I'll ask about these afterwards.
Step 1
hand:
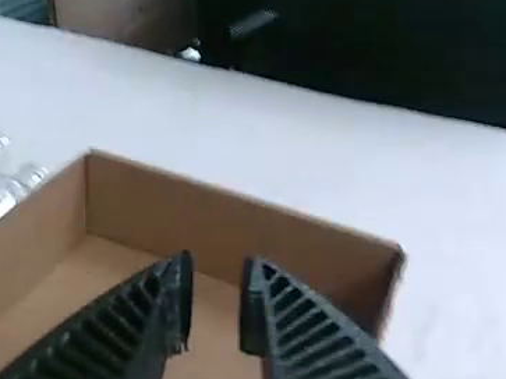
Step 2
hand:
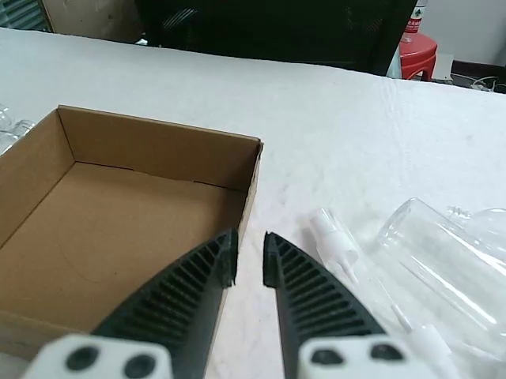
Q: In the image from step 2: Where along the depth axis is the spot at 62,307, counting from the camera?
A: 21.1 centimetres.
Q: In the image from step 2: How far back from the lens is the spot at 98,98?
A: 36.5 centimetres.
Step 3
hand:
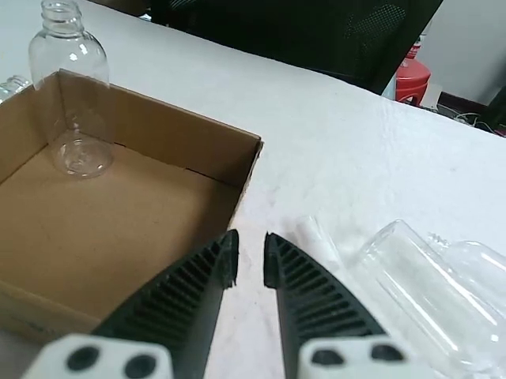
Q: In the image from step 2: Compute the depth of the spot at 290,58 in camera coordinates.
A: 60.5 centimetres.
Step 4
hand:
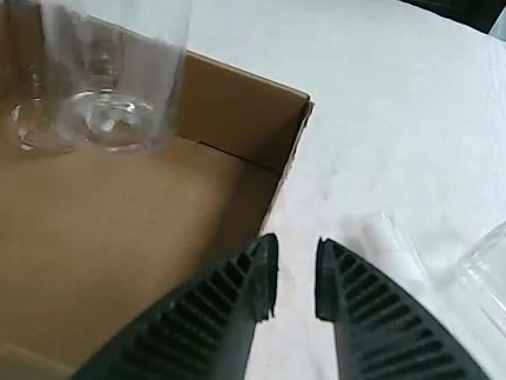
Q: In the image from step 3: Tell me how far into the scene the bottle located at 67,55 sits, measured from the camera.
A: 20.2 centimetres.
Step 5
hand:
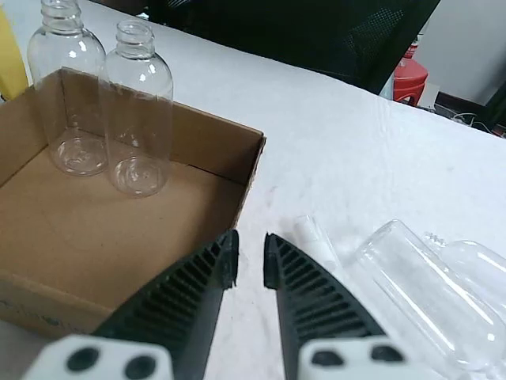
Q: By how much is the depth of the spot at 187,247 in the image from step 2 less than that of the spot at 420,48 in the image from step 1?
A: 33.4 centimetres.
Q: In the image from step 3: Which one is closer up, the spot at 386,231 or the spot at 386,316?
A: The spot at 386,316.
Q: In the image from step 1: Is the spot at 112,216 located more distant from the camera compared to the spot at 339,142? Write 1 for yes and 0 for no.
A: 0
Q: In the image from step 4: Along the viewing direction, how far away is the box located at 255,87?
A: 24.8 centimetres.
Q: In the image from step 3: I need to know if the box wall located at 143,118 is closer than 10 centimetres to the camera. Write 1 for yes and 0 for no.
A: 0
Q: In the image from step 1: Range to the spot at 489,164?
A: 42.5 centimetres.
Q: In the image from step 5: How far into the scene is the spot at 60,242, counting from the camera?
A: 22.7 centimetres.
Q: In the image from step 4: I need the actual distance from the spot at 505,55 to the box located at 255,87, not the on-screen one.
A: 26.3 centimetres.
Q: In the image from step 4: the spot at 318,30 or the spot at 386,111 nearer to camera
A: The spot at 386,111.
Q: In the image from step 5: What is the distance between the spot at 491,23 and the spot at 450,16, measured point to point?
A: 22.1 centimetres.
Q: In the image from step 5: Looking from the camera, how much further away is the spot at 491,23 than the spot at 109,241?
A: 165.6 centimetres.
